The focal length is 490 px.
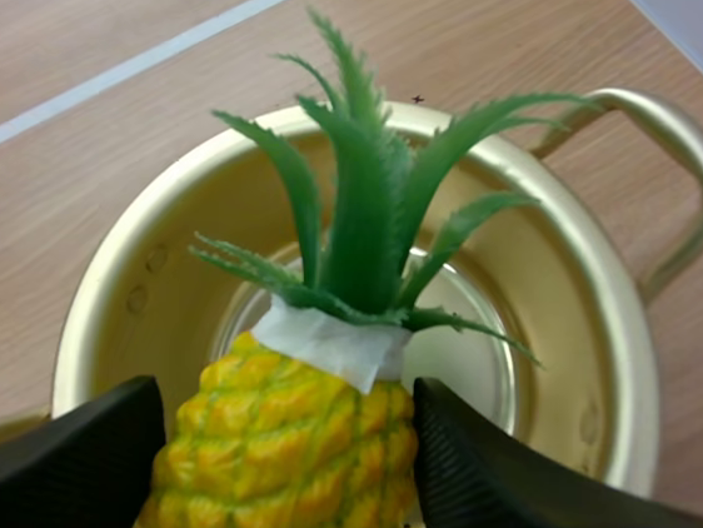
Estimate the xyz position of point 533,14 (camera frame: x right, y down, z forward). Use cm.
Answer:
(9.4, -12.9, 25.0)

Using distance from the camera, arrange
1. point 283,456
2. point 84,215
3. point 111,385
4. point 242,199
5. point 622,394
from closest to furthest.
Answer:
point 283,456, point 622,394, point 111,385, point 242,199, point 84,215

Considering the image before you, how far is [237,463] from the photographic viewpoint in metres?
0.082

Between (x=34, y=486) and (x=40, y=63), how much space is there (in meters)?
0.301

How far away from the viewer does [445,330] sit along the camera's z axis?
19.5 cm

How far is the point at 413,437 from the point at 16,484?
72 millimetres

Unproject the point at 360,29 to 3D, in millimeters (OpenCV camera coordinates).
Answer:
(5, -128, 264)

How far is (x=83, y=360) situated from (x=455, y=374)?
0.129 meters

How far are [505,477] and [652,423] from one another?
6.2 cm

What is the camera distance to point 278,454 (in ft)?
0.267

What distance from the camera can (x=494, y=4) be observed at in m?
0.256

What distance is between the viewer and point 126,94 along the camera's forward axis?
0.892ft

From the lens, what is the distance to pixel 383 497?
0.092m

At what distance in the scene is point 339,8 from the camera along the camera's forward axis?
27.1 cm

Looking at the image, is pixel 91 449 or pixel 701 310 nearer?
pixel 91 449

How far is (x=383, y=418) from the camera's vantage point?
0.093 meters

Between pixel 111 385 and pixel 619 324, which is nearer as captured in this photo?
pixel 619 324

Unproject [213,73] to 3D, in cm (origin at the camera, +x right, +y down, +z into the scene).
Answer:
(-7.7, -10.6, 26.8)

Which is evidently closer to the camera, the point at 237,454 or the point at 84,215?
the point at 237,454

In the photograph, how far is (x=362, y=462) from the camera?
0.088 metres

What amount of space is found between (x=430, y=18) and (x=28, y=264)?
0.809 ft

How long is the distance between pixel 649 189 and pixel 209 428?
8.13 inches

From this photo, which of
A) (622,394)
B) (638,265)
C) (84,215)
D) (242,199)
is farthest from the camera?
(84,215)
